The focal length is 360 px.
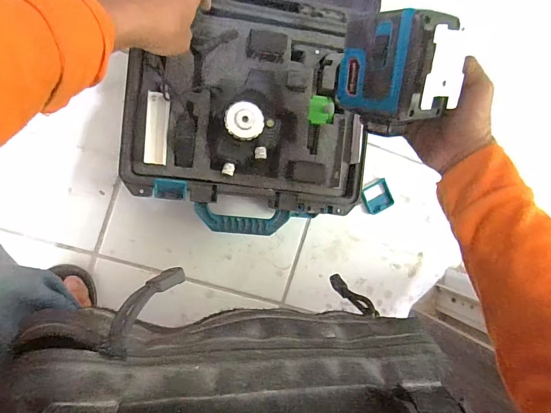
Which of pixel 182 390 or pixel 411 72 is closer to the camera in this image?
pixel 182 390

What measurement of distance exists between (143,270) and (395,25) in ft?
1.488

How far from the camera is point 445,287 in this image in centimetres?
64.6

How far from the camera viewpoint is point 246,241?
0.575 m

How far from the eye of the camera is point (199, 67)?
0.474 metres

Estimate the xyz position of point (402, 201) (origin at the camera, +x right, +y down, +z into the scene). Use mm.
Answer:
(220, -9, 644)

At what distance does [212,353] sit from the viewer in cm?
16.8

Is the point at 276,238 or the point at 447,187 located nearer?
the point at 447,187

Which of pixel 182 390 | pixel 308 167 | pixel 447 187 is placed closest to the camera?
pixel 182 390

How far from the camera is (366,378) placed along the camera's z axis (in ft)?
0.613

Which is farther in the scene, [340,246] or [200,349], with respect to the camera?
[340,246]

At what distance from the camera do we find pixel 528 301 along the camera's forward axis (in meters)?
0.294

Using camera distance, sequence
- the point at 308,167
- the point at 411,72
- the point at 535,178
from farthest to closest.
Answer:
1. the point at 535,178
2. the point at 308,167
3. the point at 411,72

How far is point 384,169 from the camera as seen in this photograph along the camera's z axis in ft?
2.123

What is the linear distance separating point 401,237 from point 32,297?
0.582 m

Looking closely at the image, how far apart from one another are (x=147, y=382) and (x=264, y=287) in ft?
1.479

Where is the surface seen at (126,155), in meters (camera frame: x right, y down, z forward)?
(-0.192, -0.066, 0.447)

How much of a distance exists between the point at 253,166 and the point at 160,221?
171 mm

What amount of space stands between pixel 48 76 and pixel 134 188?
22.5 cm

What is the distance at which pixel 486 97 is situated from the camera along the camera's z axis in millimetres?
369

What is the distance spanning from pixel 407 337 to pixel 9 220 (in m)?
0.526

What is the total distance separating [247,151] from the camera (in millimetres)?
484

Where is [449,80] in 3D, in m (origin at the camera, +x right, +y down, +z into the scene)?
(0.164, -0.120, 0.354)
